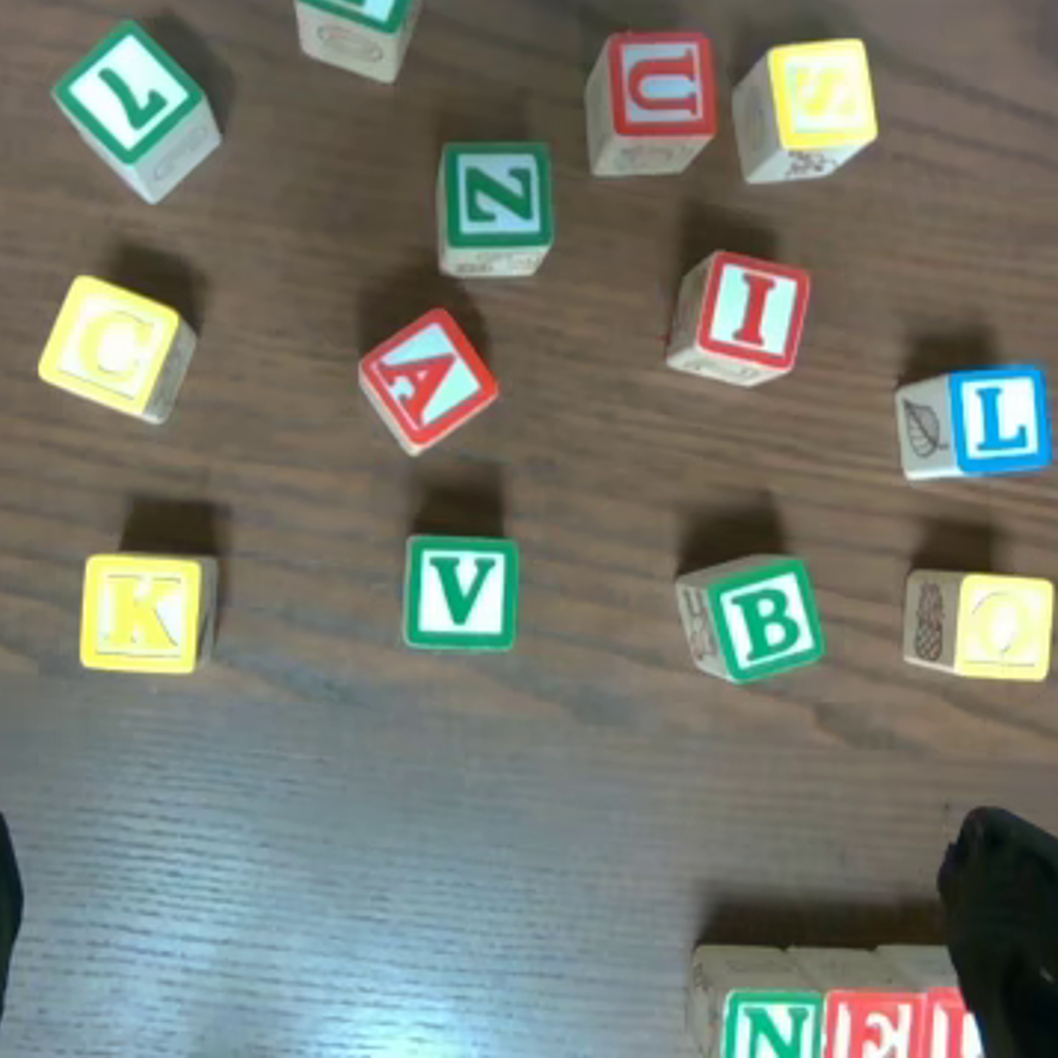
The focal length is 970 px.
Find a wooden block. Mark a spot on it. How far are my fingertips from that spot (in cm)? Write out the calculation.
Where the fingertips would meet: at (461, 866), depth ≈ 9.5 cm
Wooden block: at (804, 93), depth ≈ 27.6 cm
Forward = object depth − fingertip depth = 27.6 − 9.5 = 18.1 cm
Right of the fingertips ≈ 9.7 cm
Down from the fingertips ≈ -15.9 cm
Distance = √(forward² + right² + down²) = √(18.1² + 9.7² + (-15.9)²) = 26.0 cm
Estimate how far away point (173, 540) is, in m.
0.286
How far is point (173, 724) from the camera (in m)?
0.285
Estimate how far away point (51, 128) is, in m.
0.283
